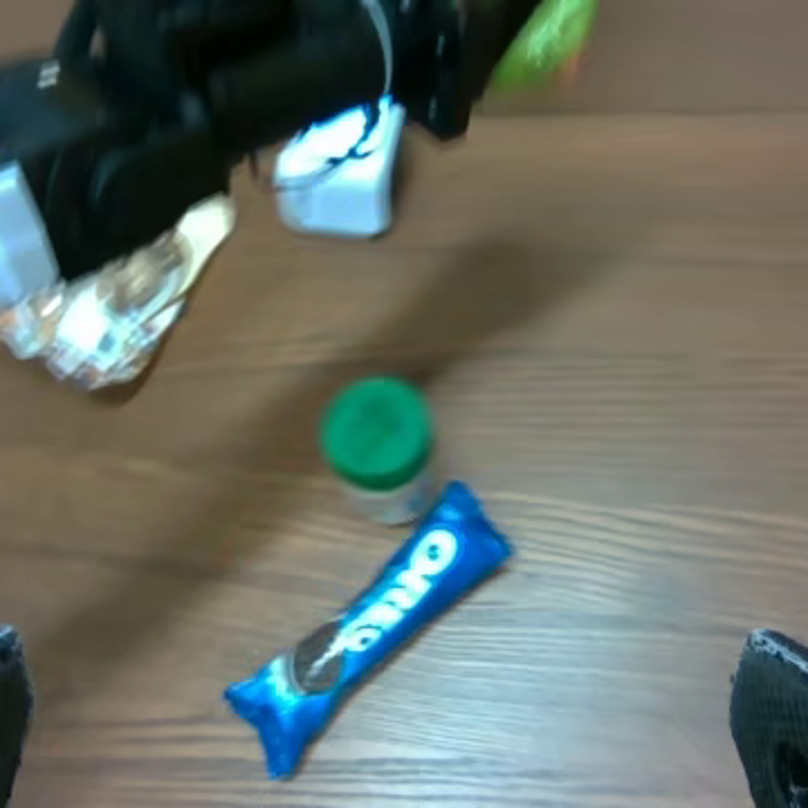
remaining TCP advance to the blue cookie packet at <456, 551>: 0.284 m
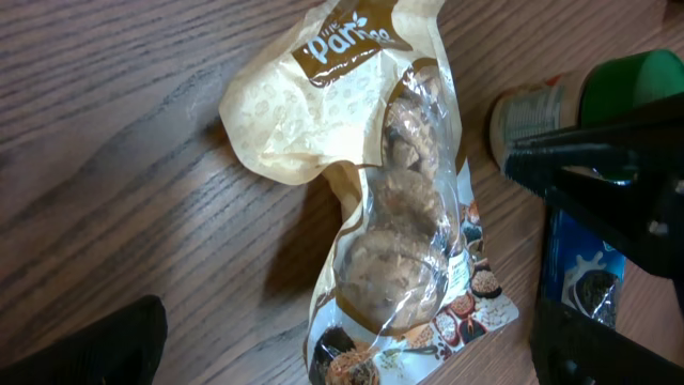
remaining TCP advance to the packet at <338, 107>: 0.085 m
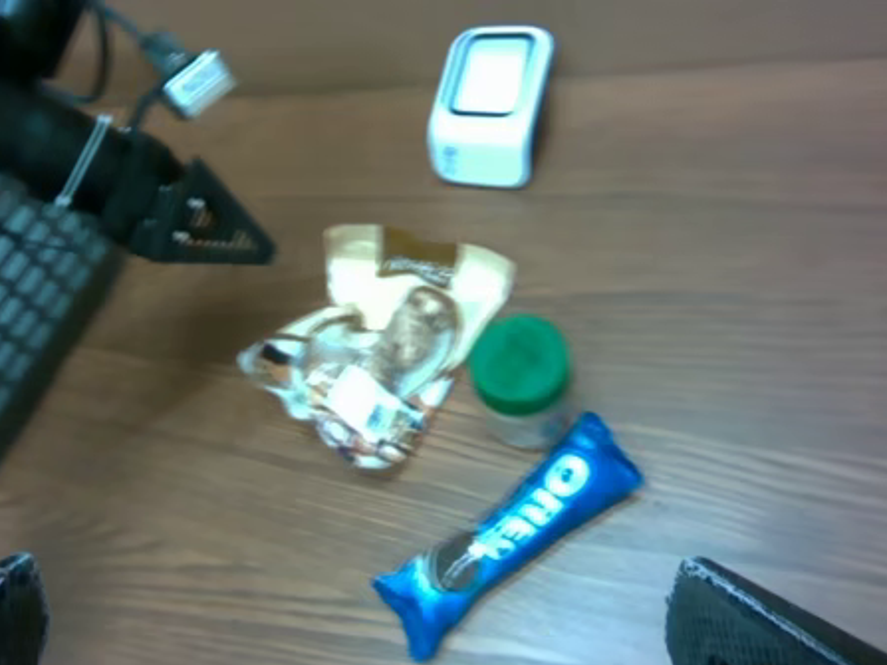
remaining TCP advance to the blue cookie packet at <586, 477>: 0.271 m
